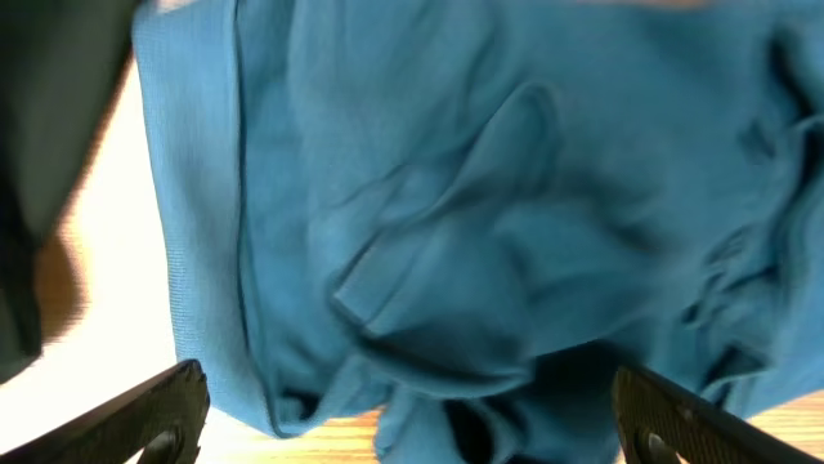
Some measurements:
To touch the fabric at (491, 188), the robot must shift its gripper 3.4 cm to the right, 1.0 cm up and 9.9 cm forward.
